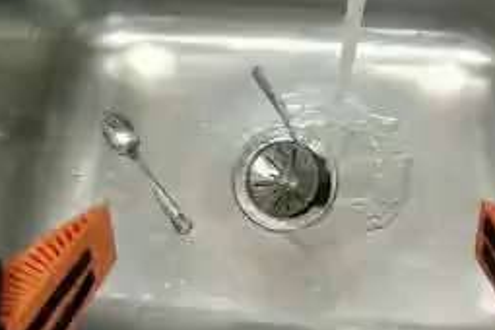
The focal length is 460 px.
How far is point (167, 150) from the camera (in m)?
0.52
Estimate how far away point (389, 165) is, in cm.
50.9
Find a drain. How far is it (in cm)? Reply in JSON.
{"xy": [284, 185], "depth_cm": 51.0}
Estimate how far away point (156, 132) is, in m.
0.52
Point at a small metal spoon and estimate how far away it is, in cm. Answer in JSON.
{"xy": [121, 136], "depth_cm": 51.5}
